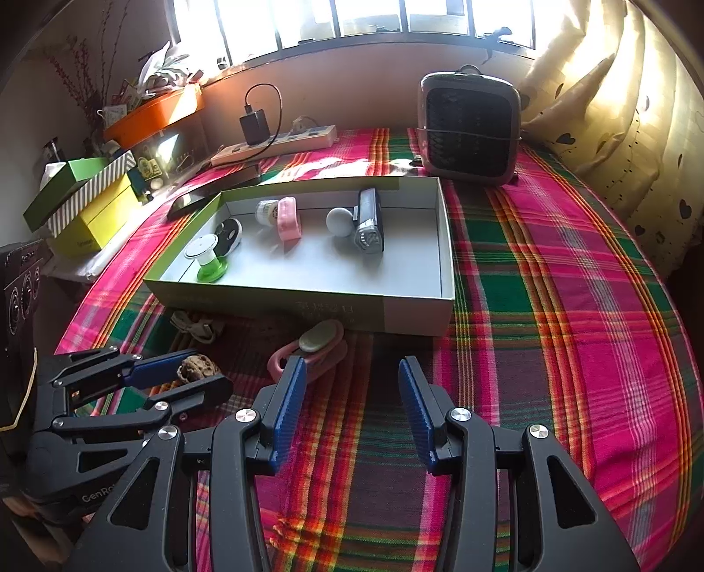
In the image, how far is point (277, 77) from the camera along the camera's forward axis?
1.498 ft

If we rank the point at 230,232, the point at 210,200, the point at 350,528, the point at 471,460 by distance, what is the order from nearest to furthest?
the point at 471,460 → the point at 350,528 → the point at 230,232 → the point at 210,200

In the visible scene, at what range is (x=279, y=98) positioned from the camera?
496 mm

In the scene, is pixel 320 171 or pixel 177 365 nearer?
pixel 177 365

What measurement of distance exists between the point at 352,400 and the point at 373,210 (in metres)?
0.144

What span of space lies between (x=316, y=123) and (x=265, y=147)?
143 mm

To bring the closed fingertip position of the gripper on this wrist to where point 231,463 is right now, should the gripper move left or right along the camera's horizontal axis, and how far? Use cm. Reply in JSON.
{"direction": "left", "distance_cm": 3.2}

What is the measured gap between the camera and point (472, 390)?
13.6 cm

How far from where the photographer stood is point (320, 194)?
26.1cm

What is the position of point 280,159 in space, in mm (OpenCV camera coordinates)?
(-121, -238, 422)

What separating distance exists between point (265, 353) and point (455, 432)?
120 millimetres

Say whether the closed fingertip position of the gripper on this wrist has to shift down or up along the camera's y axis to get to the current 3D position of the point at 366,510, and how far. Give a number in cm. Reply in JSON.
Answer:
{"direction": "down", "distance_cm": 6.9}

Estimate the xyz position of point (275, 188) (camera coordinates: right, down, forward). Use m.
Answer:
(-0.079, -0.113, 0.264)

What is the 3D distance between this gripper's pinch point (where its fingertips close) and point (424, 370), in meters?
0.047

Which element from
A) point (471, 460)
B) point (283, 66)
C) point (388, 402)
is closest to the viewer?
point (471, 460)

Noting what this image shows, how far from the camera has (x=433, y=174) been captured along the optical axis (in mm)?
297

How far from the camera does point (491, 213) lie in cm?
24.1

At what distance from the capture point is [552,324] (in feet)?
0.497

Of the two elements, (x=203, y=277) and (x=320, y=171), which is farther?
(x=320, y=171)

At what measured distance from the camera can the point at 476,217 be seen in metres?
0.239

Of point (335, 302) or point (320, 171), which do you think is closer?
point (335, 302)

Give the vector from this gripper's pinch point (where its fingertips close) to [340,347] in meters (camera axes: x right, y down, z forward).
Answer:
(-0.007, -0.006, 0.029)

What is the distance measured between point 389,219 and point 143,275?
294mm

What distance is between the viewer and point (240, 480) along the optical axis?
2.00 inches

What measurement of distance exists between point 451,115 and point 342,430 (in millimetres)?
305

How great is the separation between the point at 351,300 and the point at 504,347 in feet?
0.329

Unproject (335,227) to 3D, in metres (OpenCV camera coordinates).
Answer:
(-0.012, -0.058, 0.228)
